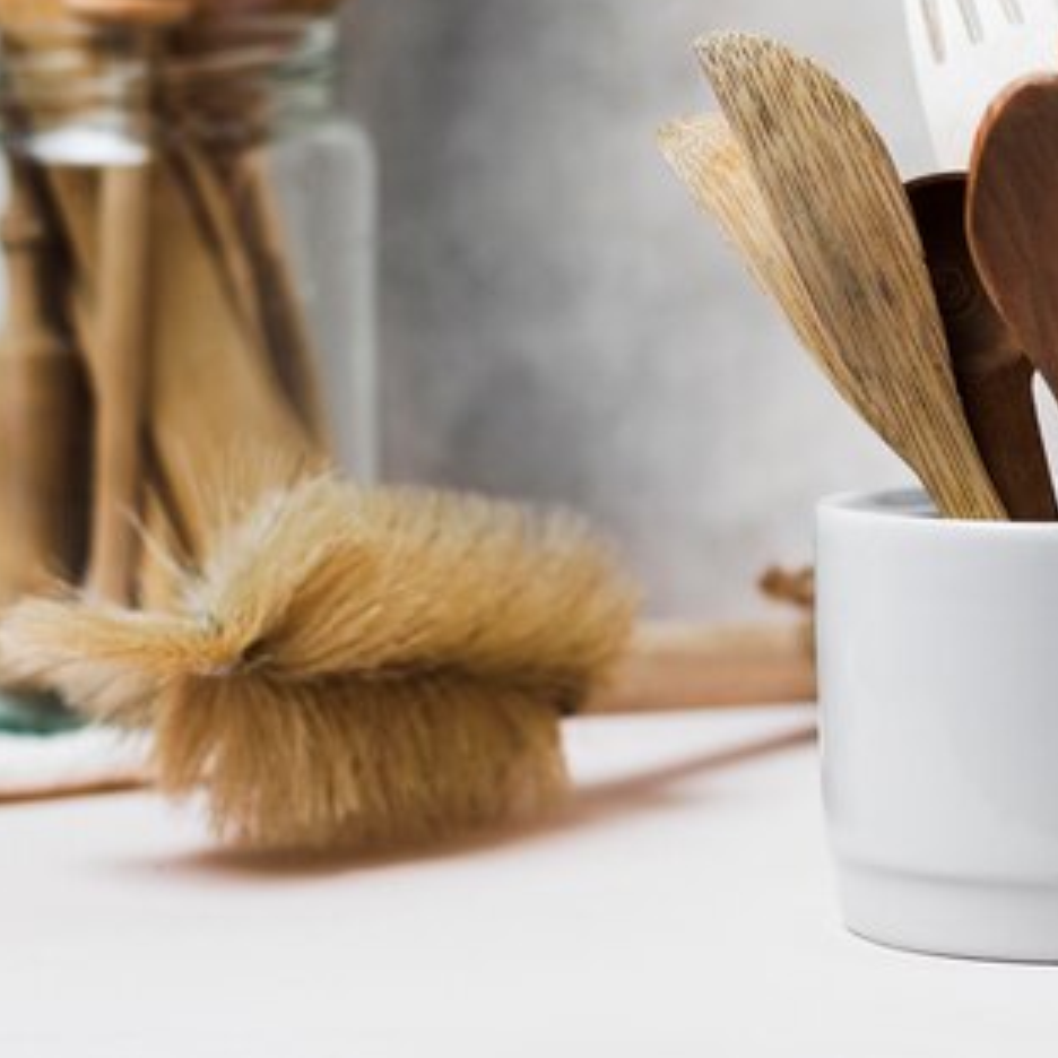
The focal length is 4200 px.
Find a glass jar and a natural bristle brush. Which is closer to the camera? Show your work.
Glass jar: at (127, 317), depth ≈ 91.2 cm
Natural bristle brush: at (384, 666), depth ≈ 77.9 cm
Comparison: 77.9 < 91.2
Answer: natural bristle brush
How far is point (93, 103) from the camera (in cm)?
91.9
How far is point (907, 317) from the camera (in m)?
0.69
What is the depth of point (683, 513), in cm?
101.3
